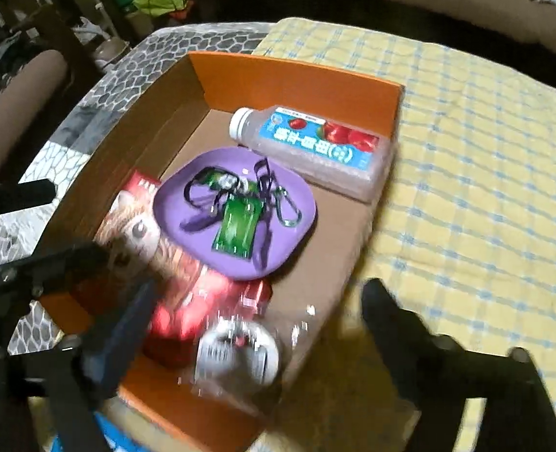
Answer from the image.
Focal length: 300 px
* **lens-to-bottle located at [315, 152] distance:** 10 inches
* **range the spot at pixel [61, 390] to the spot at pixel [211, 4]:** 51 inches
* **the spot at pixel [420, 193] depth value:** 11 inches
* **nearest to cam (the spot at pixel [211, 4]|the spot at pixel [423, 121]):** the spot at pixel [423, 121]
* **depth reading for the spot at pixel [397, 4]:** 26 inches
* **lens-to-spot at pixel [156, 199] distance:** 10 inches
